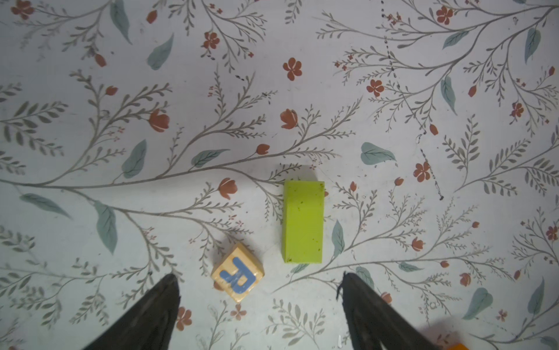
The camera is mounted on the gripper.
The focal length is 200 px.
Turn the image a quarter turn counterclockwise. Which of the lime-green block located at (303, 193) or the tan block located at (239, 272) would then be further left?
The lime-green block.

If you pan a magnifier upward starting at the photo's bottom edge, which of the tan block located at (239, 272) or the lime-green block located at (303, 193) does it pass over first?
The tan block.

